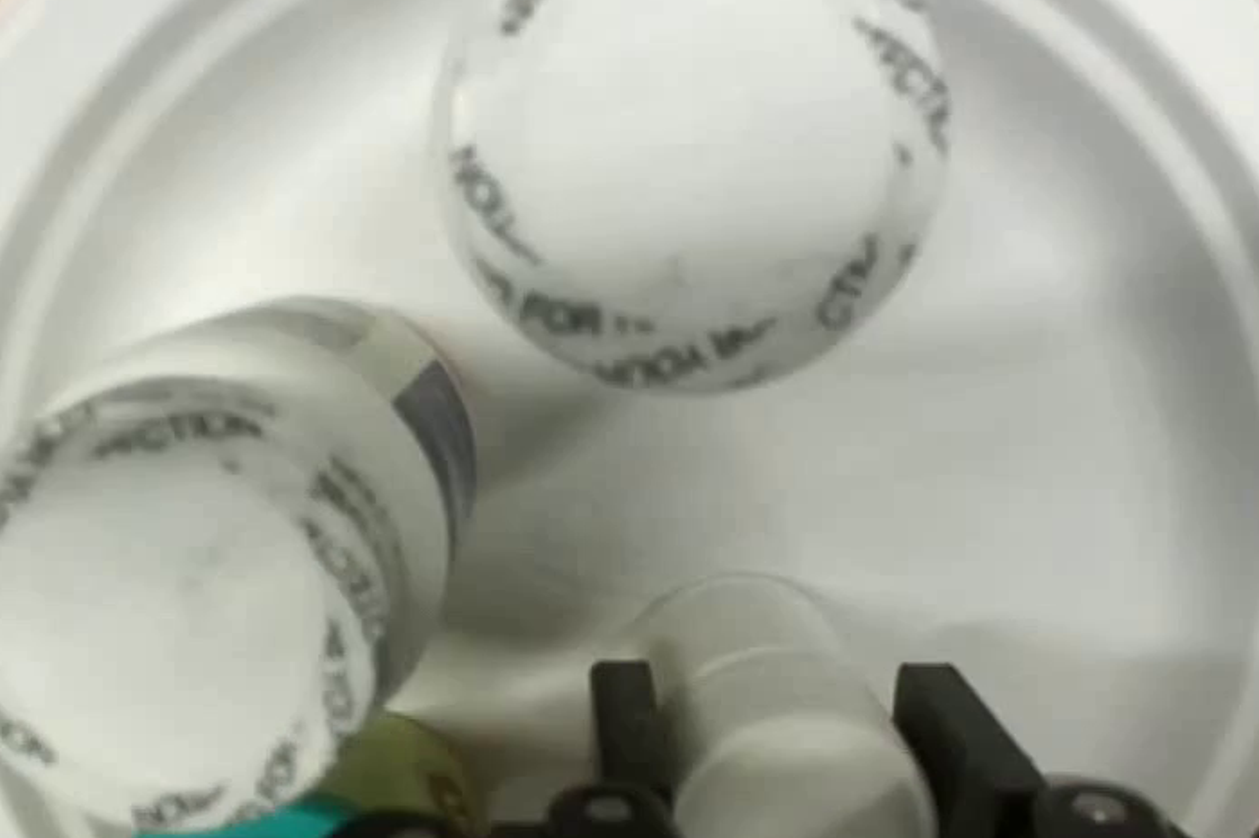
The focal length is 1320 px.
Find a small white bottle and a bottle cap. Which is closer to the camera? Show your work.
Small white bottle: at (795, 777), depth ≈ 14.7 cm
Bottle cap: at (678, 130), depth ≈ 10.2 cm
Comparison: 10.2 < 14.7
Answer: bottle cap
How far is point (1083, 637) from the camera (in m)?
0.198
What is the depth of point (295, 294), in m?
0.185
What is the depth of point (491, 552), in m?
0.198
